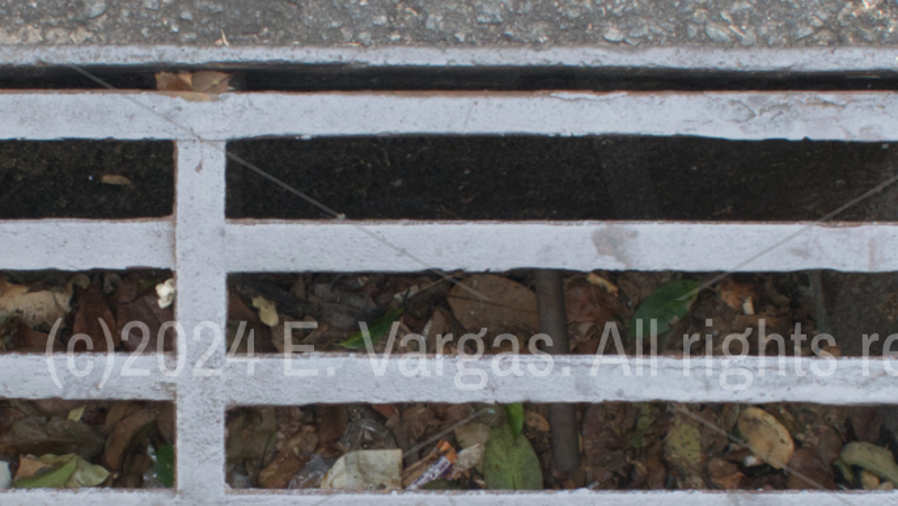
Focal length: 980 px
I'm wondering whether the brown leaf at column 494, row 304 is less wide than 1 cm.
Answer:
nope
I need to know which of the horizontal grate bar at column 631, row 248 and the brown leaf at column 494, row 304 is farther from the camera.
Answer:
brown leaf
Depth to the drain opening at column 639, row 181, please. Report lengths in centimeters. Round it.
Answer:
52
